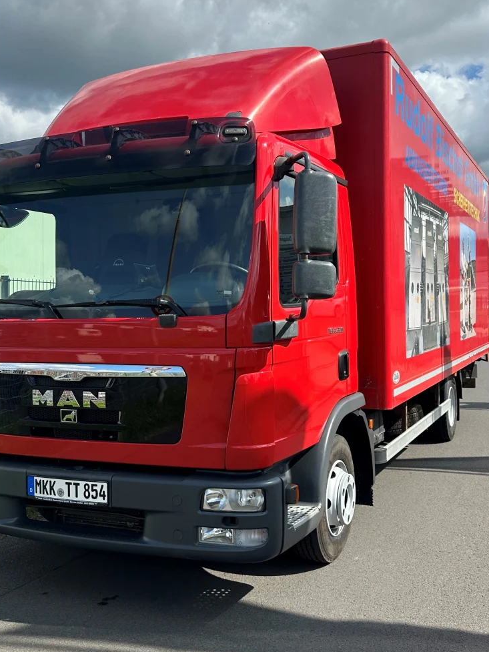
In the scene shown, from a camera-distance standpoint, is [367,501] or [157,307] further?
[367,501]

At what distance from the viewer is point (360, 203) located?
4772mm

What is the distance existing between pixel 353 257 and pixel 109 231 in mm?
1728

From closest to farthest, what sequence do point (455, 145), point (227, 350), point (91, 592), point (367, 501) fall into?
point (227, 350), point (91, 592), point (367, 501), point (455, 145)

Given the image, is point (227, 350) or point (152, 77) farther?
point (152, 77)

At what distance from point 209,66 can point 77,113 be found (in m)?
0.88

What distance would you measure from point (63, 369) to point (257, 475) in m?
1.12

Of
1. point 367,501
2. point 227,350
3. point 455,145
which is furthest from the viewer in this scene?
point 455,145

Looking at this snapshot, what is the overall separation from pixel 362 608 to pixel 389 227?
2358 millimetres

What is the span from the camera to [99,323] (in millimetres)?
3650

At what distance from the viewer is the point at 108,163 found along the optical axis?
12.3ft

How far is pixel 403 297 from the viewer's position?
17.1ft

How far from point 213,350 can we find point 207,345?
37mm

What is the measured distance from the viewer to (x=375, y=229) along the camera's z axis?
15.6 feet

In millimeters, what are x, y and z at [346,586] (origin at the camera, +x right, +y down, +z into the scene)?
(587, 1496, 4195)

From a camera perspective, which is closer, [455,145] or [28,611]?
[28,611]

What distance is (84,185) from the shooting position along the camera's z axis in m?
3.88

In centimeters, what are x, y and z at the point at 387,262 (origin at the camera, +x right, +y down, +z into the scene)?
(94, -42, 480)

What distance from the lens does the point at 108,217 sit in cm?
381

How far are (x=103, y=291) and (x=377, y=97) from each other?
7.44 ft

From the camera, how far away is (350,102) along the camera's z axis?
4.80m

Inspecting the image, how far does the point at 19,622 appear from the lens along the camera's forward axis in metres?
3.79

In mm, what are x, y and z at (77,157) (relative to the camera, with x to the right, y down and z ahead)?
(-861, -872, 3823)
